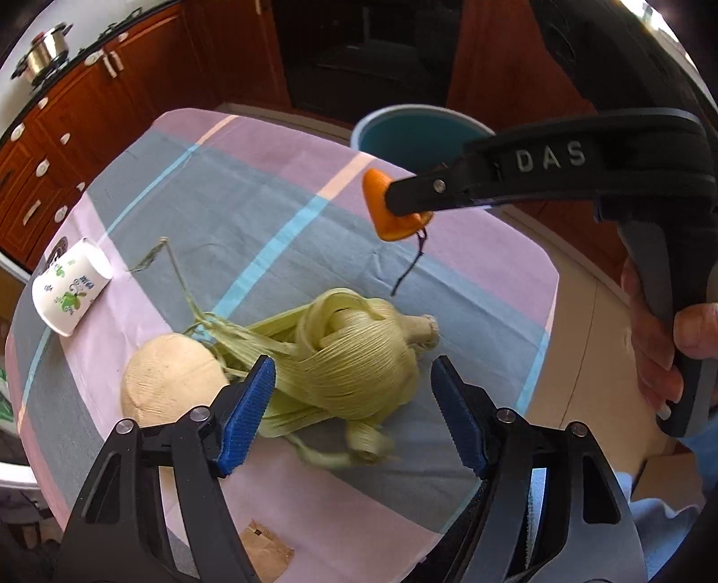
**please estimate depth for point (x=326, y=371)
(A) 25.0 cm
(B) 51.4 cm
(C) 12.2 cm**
C

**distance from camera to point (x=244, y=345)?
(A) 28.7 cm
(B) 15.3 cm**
B

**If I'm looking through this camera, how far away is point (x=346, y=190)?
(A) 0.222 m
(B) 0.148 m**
A

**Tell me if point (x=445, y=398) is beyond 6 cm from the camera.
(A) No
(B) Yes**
B

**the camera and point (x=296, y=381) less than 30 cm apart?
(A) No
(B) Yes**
B

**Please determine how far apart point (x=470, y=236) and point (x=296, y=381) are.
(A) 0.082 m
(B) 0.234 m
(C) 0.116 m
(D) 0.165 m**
D

